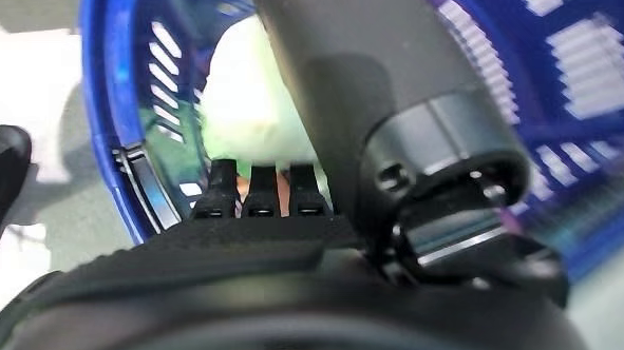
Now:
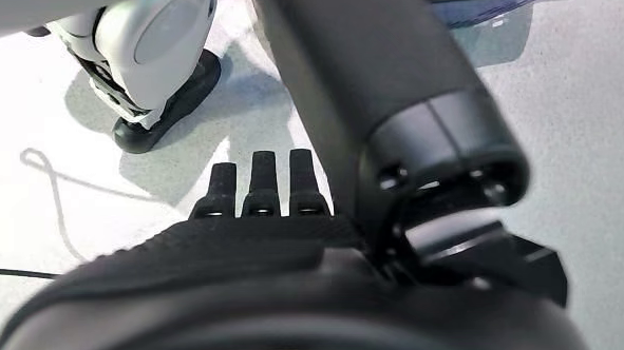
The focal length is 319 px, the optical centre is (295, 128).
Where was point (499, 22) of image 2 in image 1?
hidden
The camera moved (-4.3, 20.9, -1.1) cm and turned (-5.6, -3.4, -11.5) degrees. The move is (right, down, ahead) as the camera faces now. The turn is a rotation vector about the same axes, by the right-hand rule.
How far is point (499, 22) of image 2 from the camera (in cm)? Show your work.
Same point in image 1: hidden, so can't triangulate
Depth by eye ≈ 56.7 cm
